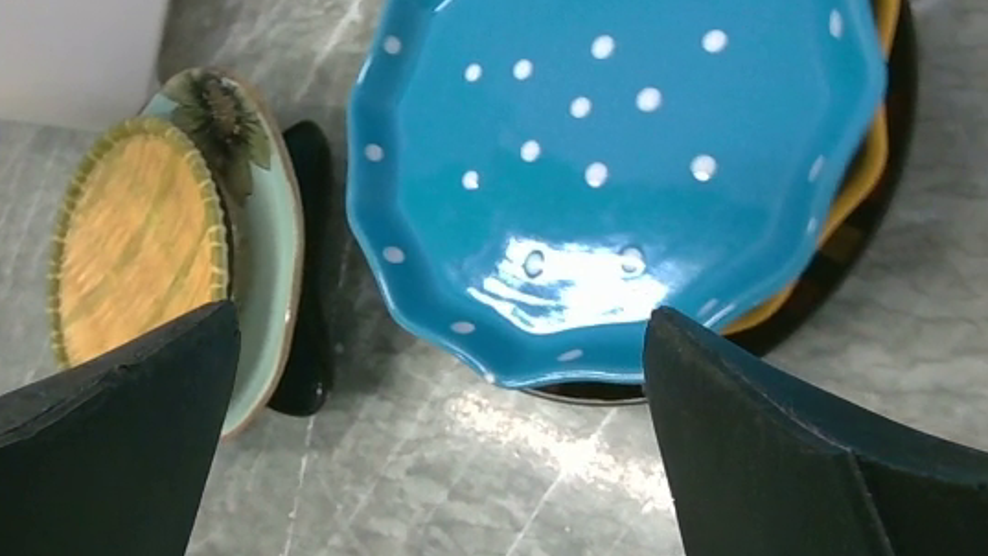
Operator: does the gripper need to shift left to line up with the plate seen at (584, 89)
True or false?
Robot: False
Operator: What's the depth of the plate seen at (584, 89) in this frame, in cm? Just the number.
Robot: 25.6
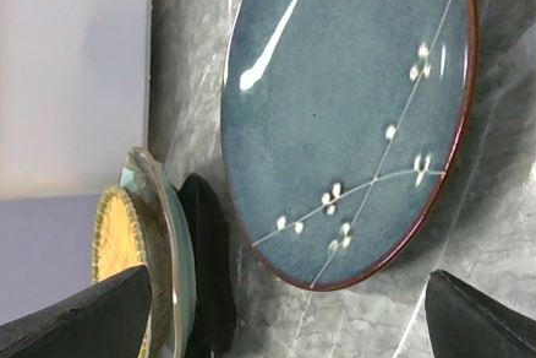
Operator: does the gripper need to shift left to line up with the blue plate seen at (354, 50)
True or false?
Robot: False
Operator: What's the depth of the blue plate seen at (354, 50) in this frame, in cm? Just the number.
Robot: 25.5
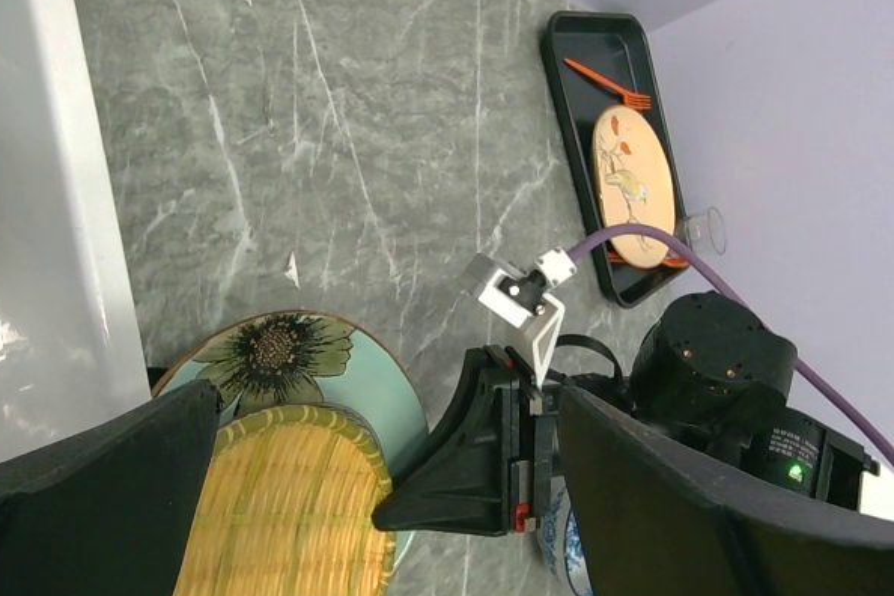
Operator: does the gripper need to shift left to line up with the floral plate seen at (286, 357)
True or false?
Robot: True
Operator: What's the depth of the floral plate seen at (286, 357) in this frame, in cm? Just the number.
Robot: 34.7
